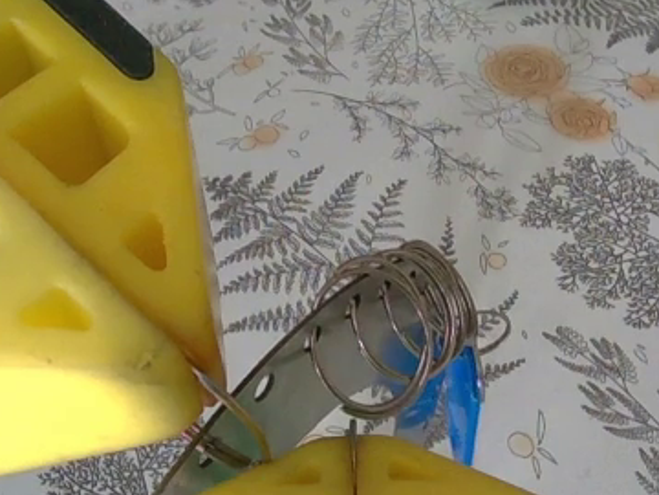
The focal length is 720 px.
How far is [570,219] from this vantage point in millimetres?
285

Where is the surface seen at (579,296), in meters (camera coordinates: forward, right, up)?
(0.263, 0.092, -0.018)

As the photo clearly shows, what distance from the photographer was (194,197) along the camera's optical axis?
8.3 centimetres

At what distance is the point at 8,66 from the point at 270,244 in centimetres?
21.3

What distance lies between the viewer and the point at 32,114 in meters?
0.08

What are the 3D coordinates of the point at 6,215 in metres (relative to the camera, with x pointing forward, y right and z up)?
(0.072, -0.033, 0.003)

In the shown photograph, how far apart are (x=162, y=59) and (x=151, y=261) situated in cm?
2.8

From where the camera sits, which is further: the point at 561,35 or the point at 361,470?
the point at 561,35

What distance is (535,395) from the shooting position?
0.24 m

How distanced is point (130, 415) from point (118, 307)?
11mm

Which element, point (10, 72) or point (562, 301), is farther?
point (562, 301)

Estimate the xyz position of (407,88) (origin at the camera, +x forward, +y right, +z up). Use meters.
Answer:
(0.345, 0.038, 0.077)

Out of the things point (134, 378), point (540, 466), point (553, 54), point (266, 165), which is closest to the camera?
point (134, 378)

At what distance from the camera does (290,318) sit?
274 mm

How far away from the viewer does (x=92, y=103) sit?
8.4 centimetres

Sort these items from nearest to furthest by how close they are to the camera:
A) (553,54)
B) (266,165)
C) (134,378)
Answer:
(134,378), (266,165), (553,54)

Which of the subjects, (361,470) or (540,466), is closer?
(361,470)

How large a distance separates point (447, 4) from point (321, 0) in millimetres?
72

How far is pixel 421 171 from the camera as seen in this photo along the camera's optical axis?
12.22 inches

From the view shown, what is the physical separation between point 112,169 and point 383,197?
22.9 cm

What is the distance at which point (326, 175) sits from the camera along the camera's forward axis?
316 mm

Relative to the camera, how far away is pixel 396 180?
12.17 inches

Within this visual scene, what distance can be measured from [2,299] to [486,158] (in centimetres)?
26.5
